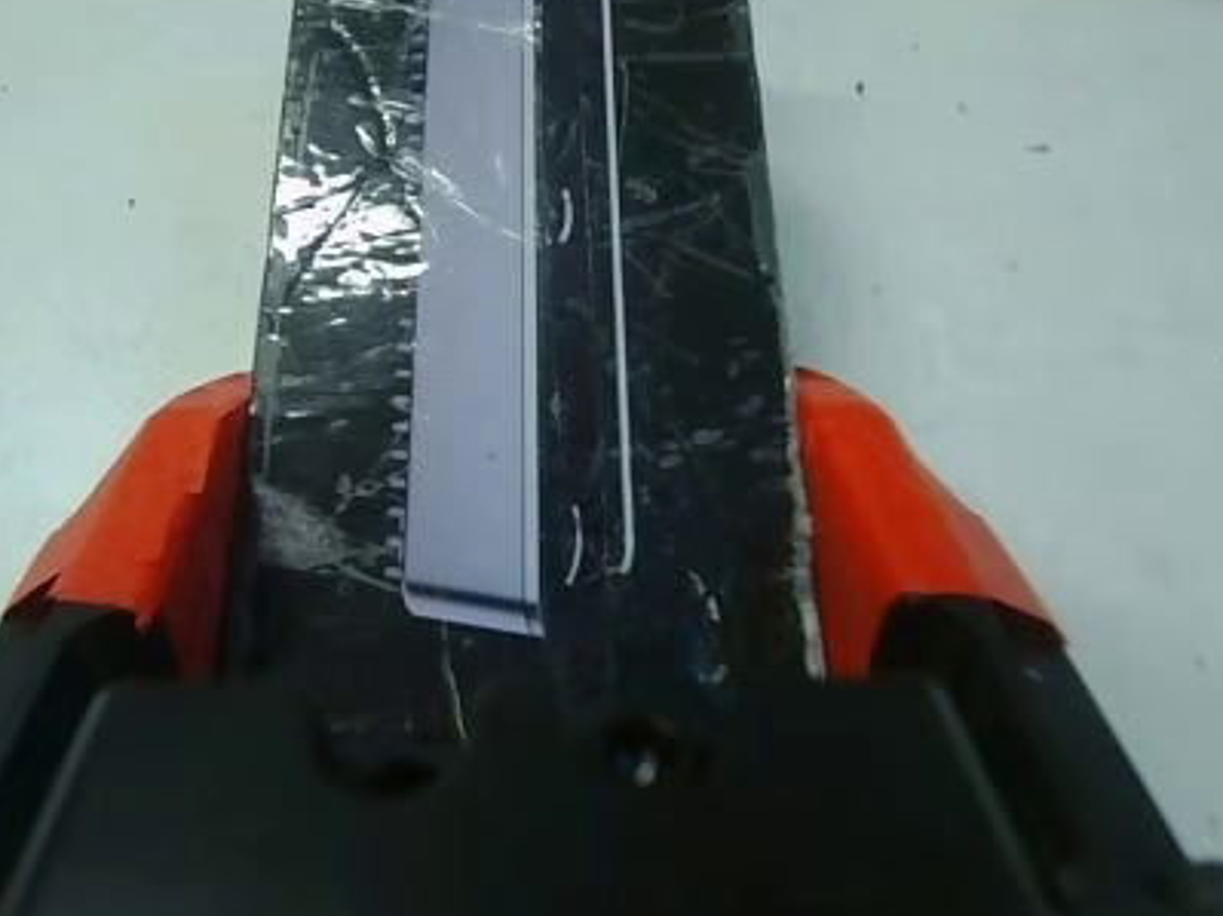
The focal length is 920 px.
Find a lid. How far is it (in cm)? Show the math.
Location: (519, 295)
Endpoints: (263, 309), (773, 262)
Size in pixels = √((773 − 263)² + (309 − 262)²) = 512 px
Actual size ≈ 6.0 cm
Depth = focal length × actual size ÷ size in pixels = 920 × 6.0 ÷ 512 = 10.8 cm
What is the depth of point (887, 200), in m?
0.144
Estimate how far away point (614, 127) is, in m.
0.113
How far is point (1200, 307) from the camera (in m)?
0.133
